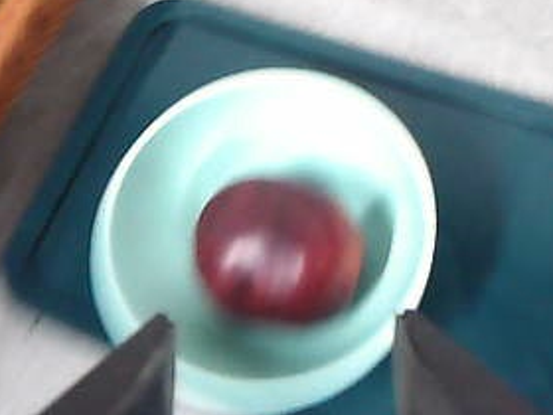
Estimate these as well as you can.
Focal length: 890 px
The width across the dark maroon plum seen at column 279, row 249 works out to 6cm.
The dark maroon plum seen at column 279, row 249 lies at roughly 31cm from the camera.
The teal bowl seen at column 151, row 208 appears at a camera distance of 34cm.
